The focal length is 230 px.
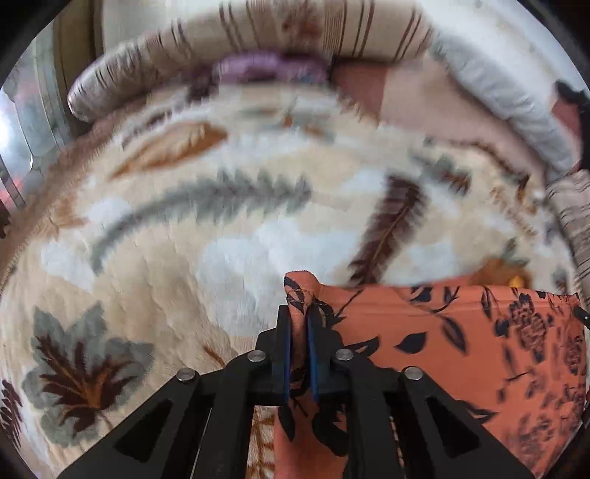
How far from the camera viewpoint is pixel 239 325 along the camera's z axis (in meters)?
0.133

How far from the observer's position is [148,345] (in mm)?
113

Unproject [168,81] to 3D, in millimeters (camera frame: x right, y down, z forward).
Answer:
(-245, -335, 294)

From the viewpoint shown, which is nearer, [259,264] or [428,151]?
[259,264]

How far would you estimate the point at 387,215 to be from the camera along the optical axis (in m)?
0.212

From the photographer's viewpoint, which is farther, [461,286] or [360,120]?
[360,120]

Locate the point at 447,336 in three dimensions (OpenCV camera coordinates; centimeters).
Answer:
(9.4, 5.2, 10.9)

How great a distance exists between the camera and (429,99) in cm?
33.4

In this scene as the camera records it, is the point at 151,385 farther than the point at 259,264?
No

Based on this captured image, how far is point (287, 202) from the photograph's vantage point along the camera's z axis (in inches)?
7.93

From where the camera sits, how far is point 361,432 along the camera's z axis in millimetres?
41

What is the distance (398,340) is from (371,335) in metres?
0.017

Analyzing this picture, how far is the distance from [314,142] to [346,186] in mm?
89

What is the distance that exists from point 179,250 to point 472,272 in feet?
0.919

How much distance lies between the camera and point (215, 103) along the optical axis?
0.308 m

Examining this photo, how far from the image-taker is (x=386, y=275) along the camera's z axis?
17.3cm

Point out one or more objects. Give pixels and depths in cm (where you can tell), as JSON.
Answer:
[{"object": "leaf-print blanket", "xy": [191, 279], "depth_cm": 14.5}, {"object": "orange flowered garment", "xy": [461, 342], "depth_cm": 10.5}, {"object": "striped bolster", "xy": [258, 40]}]

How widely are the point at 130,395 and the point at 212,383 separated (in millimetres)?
89
